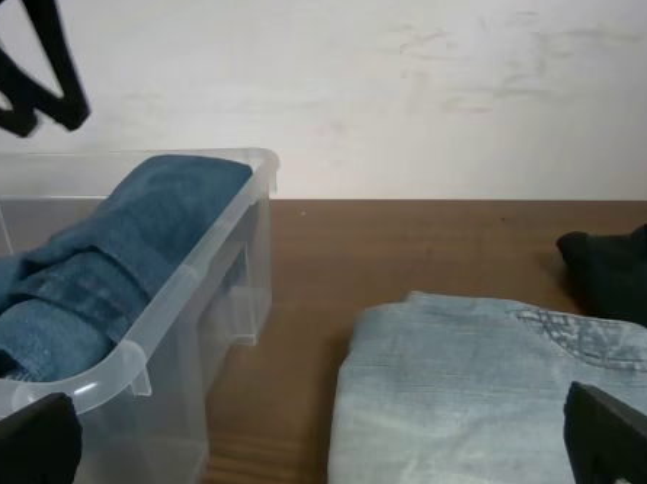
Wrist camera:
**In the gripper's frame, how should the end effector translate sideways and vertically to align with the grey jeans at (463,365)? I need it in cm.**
right 9.2, then down 10.6

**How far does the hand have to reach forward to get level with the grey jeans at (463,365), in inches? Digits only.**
5.8

